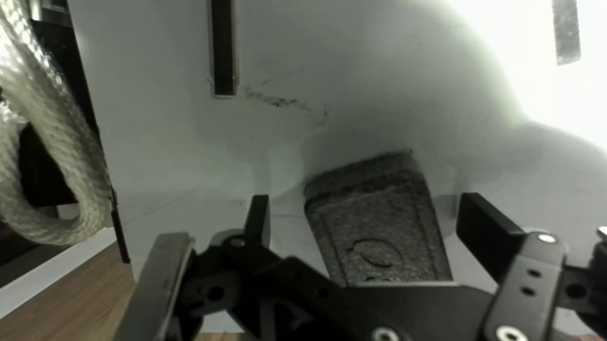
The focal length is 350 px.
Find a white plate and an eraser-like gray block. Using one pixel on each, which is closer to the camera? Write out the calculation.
White plate: pixel (156, 151), depth: about 17.7 cm
Eraser-like gray block: pixel (379, 232), depth: about 14.9 cm
Compare the depths: 14.9 < 17.7
Answer: eraser-like gray block
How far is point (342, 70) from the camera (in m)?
0.154
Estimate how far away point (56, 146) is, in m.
0.192
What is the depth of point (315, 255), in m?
0.179
